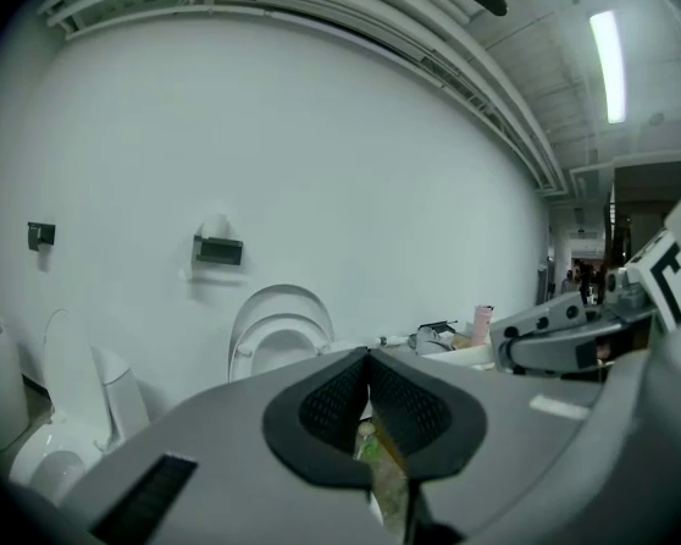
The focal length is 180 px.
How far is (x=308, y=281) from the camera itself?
838 millimetres

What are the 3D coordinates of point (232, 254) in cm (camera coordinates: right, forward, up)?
(-43.6, 69.6, 6.6)

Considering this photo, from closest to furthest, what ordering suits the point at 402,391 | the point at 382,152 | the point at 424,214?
the point at 402,391 → the point at 382,152 → the point at 424,214

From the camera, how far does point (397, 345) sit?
0.915m

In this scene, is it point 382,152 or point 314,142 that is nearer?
point 314,142

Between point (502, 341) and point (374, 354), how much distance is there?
0.129m

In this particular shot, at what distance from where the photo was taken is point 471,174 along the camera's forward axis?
1.164 metres

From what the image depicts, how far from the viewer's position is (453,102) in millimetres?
1065

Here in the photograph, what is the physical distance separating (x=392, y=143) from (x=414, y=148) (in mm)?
173

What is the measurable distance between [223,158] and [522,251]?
2860 mm

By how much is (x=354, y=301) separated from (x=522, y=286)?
227.0 centimetres

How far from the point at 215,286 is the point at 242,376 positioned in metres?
0.400

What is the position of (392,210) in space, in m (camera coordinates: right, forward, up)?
(0.282, 0.946, 0.338)

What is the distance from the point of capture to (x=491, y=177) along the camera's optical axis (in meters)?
1.273

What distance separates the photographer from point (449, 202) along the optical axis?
3.576 feet

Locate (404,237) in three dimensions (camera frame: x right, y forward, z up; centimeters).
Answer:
(36.1, 98.5, 19.6)

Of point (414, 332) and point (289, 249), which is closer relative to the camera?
point (289, 249)

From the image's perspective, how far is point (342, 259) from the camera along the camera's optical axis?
0.878 m

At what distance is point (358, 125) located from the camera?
2.743 feet

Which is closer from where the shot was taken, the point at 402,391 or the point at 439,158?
the point at 402,391

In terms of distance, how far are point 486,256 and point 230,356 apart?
1790 millimetres

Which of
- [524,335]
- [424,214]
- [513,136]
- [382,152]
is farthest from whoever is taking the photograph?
[513,136]

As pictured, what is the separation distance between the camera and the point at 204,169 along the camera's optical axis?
63.9cm
